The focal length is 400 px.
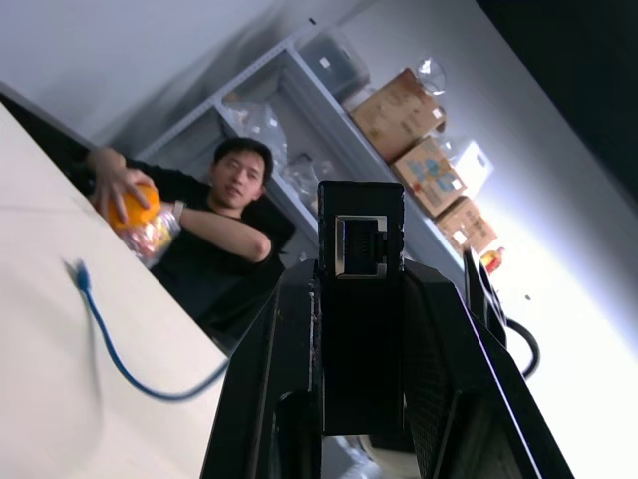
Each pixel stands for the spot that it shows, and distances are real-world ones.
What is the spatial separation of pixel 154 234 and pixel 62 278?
0.483 meters

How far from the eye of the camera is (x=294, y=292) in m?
0.079

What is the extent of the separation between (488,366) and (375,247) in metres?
0.037

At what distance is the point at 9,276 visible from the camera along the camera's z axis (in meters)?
0.312

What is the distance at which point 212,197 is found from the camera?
3.917 feet

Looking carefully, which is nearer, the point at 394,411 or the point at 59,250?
the point at 394,411

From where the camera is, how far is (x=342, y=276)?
0.298 ft

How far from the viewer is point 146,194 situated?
0.838 m

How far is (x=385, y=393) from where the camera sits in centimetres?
9.1

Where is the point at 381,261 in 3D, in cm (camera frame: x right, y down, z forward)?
(1.4, 0.5, 9.1)

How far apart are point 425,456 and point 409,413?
0.015 m

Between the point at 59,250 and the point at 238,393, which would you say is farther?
the point at 59,250

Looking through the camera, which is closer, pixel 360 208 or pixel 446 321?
pixel 446 321

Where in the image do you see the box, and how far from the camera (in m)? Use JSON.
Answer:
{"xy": [362, 300], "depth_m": 0.091}

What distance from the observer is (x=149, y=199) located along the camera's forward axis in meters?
0.838

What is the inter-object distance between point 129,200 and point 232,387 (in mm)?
856

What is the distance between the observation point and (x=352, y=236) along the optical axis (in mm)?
91

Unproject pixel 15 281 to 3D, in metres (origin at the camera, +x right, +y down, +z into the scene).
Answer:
(-0.247, 0.033, 0.314)
